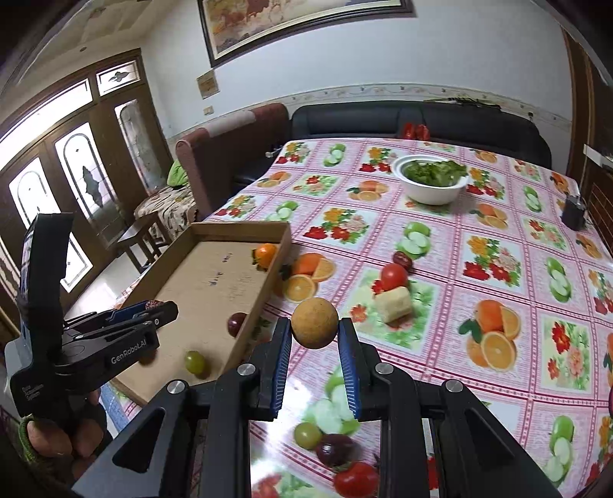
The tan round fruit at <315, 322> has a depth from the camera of 113 mm.
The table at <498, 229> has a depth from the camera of 295 mm.
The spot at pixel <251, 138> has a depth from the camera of 1465 mm.
